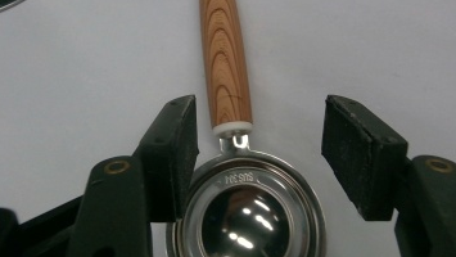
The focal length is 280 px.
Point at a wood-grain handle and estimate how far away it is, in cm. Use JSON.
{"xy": [225, 50], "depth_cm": 15.0}
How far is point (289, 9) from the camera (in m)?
0.18
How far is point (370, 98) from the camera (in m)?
0.16
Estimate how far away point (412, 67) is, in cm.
16.4
